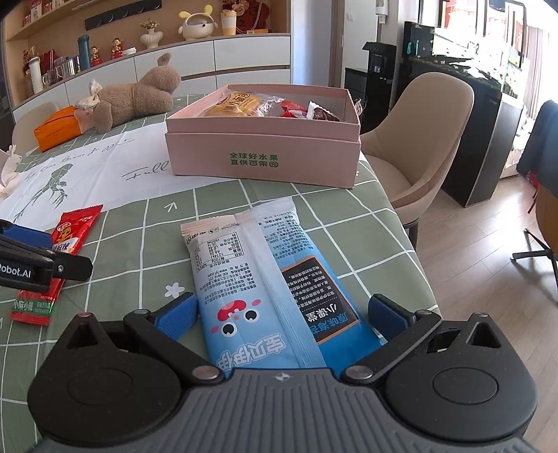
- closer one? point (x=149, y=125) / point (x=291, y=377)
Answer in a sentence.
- Of point (x=291, y=377) and point (x=149, y=125), the one nearer the lens is point (x=291, y=377).
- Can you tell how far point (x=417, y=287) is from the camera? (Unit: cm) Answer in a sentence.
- Point (x=417, y=287) has a depth from the camera of 15.9 cm.
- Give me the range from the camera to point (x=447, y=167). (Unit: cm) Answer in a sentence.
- From the lens, point (x=447, y=167) is about 68.6 cm away.
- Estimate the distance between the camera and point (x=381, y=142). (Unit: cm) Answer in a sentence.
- Point (x=381, y=142) has a depth from the camera of 98.9 cm.
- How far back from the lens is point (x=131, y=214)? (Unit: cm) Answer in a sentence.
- The camera's distance to point (x=131, y=214) comes out to 21.9 cm.
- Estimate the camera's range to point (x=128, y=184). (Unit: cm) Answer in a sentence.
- The distance from the camera to point (x=128, y=184) is 26.1 cm.
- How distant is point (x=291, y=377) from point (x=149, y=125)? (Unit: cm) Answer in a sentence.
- distance from point (x=149, y=125) to point (x=291, y=377) is roughly 52.0 cm
